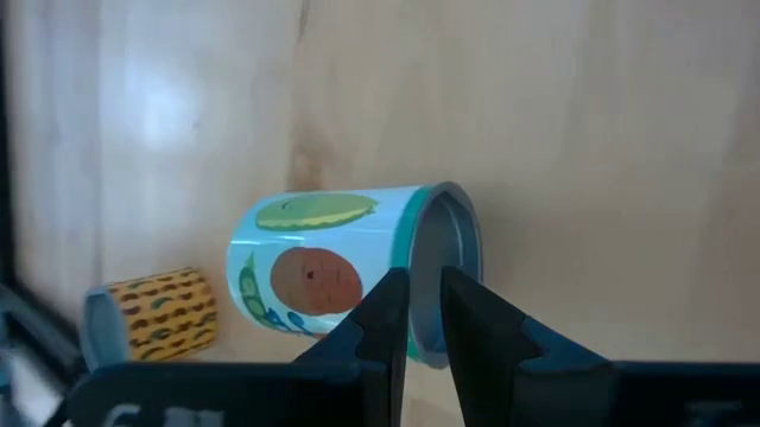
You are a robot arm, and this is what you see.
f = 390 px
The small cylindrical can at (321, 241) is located 3.8 centimetres from the end effector's fingertips.
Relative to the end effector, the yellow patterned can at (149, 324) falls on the left.
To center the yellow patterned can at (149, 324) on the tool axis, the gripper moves 15.6 centimetres left and 8.7 centimetres down.
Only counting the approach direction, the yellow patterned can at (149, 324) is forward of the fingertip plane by 10.2 centimetres.
